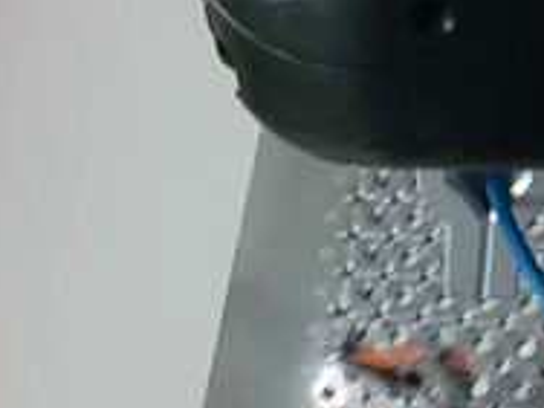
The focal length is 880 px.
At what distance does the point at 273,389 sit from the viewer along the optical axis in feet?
1.374

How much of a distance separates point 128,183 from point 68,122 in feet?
0.199

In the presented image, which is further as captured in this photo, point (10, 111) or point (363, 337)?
point (10, 111)

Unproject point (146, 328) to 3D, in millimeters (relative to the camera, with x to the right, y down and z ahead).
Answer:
(-63, 63, 462)

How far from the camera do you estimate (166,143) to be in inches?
19.82

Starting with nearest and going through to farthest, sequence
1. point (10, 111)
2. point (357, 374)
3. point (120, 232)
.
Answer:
point (357, 374), point (120, 232), point (10, 111)

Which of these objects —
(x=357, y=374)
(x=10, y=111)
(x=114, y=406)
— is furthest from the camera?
(x=10, y=111)

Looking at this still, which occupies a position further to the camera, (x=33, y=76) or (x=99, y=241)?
(x=33, y=76)

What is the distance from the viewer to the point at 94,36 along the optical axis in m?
0.553

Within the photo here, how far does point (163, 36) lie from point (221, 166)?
3.94 inches

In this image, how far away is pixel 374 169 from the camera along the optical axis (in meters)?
0.445

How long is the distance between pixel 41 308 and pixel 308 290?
14.9 cm

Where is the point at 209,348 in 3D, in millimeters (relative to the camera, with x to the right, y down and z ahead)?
(-30, 72, 444)

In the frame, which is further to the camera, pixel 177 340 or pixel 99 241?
pixel 99 241

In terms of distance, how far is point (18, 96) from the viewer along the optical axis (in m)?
0.554

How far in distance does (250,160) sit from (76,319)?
12.2 centimetres

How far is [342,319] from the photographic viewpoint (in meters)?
0.419

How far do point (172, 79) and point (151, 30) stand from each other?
0.040 meters

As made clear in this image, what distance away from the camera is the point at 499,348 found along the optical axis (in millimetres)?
386

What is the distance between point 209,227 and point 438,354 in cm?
14.3

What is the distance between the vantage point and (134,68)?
0.533 m

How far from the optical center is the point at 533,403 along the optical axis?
37.2cm

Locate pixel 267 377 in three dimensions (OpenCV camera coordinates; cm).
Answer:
(-0.2, 8.2, 42.2)
